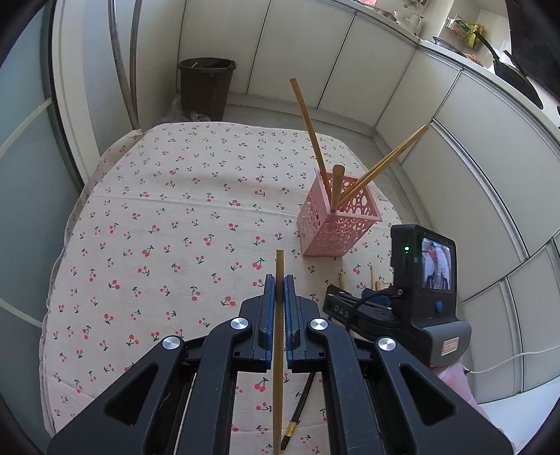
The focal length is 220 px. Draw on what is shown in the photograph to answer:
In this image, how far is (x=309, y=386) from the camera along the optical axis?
0.205 meters

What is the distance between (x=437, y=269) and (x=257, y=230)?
0.240 m

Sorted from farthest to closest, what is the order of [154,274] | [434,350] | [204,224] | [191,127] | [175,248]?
[191,127]
[204,224]
[175,248]
[154,274]
[434,350]

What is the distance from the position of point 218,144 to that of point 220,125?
0.269ft

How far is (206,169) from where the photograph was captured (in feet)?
1.168

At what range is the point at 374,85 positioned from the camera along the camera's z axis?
95.8 cm

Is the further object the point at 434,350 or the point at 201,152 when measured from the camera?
the point at 201,152

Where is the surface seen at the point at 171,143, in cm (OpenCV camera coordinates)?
(-22.4, -17.2, 38.4)

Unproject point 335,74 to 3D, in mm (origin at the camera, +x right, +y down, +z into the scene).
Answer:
(294, -816, 929)

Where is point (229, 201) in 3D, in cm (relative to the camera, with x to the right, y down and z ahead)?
(-7.9, -4.0, 33.7)

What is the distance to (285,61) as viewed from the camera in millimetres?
871

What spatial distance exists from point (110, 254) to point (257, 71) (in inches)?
42.84

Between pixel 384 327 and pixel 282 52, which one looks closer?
pixel 384 327

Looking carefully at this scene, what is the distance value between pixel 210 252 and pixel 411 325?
0.805 ft

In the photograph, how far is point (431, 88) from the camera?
0.699 meters

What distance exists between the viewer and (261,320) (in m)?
0.080

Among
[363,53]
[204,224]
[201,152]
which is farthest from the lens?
[363,53]

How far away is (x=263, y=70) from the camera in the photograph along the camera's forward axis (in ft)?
2.965

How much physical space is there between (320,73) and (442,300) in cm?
118.2

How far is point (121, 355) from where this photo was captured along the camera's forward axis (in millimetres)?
167

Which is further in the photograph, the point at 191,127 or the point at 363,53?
the point at 363,53

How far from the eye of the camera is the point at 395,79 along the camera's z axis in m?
0.905

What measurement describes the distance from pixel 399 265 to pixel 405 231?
2.7cm
